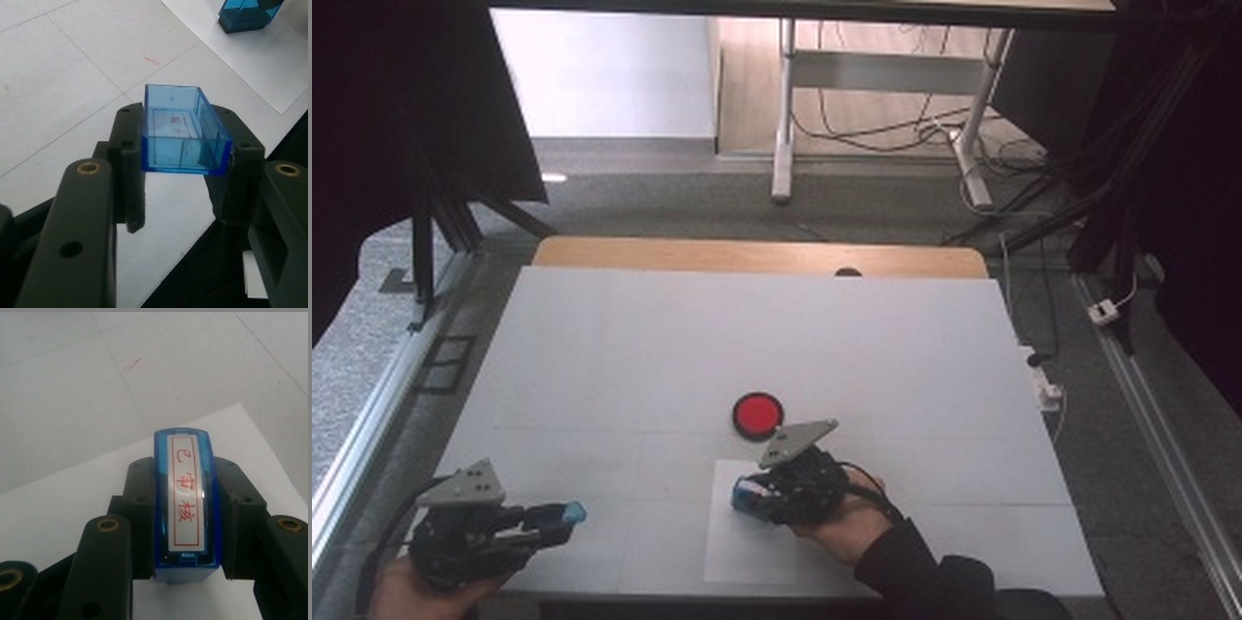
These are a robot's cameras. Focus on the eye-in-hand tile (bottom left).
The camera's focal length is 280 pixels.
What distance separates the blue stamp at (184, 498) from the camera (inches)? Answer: 3.4 in
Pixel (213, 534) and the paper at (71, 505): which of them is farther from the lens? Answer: the paper at (71, 505)
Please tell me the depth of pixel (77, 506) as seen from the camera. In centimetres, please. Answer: 14.3 cm
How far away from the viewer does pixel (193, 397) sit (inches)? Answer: 6.6 in
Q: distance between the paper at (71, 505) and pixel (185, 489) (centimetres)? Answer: 7.8 cm
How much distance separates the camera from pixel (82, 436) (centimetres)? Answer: 16.1 cm
